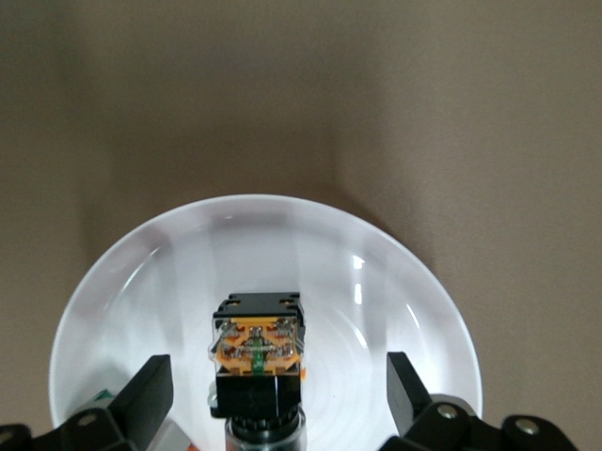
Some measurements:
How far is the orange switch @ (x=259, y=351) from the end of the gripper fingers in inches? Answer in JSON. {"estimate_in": 1.5}
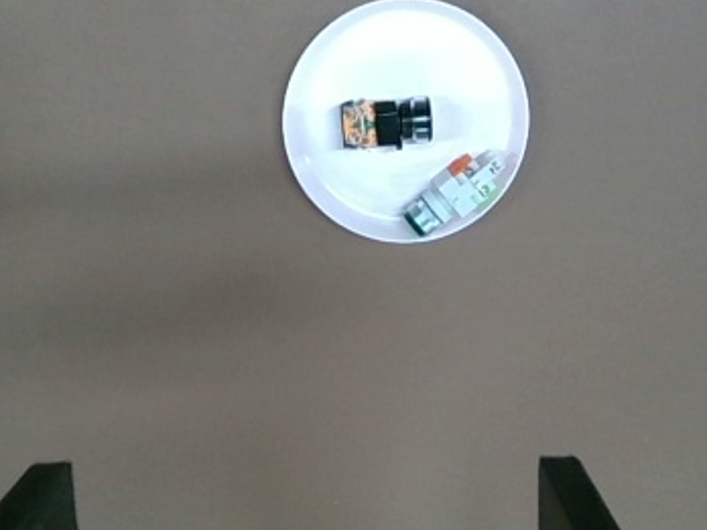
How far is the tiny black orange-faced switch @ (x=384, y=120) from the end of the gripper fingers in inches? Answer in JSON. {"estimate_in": 17.0}
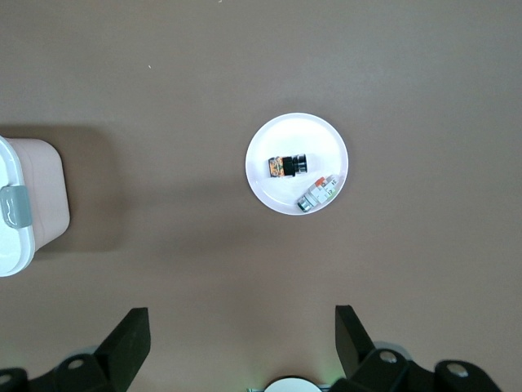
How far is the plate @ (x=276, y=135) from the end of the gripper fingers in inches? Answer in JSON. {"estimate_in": 17.5}
